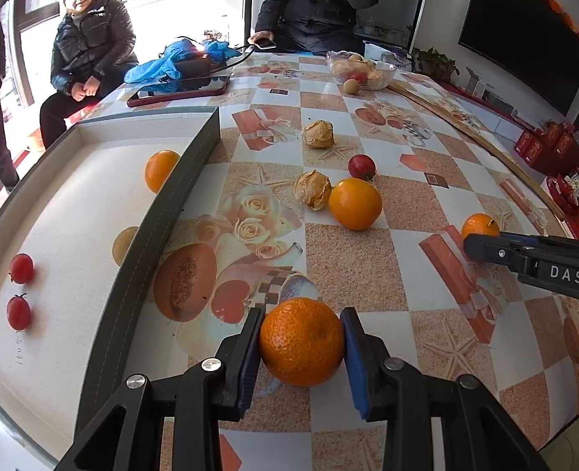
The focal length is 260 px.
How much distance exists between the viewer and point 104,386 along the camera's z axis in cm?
8.4

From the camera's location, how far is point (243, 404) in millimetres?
64

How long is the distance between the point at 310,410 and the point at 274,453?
2.9cm

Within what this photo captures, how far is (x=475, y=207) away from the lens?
0.212 meters

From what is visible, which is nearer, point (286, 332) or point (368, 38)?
point (286, 332)

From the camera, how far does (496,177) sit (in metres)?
0.259

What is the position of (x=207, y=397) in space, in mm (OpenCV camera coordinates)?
(-23, 45, 59)

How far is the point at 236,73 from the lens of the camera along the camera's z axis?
1.289 ft

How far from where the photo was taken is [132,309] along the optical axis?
4.66 inches

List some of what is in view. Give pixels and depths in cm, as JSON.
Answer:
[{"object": "tray", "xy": [190, 166], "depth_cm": 18.1}, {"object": "worktop", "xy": [392, 258], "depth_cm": 16.6}]

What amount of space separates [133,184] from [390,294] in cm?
22.1

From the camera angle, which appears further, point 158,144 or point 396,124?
point 396,124

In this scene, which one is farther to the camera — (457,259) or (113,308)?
(457,259)

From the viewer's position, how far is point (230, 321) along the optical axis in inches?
5.18

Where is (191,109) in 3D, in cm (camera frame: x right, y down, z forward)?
(-9.7, -12.4, 22.0)

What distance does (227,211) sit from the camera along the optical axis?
7.11 inches

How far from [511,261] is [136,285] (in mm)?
223

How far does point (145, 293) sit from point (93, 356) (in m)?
0.059
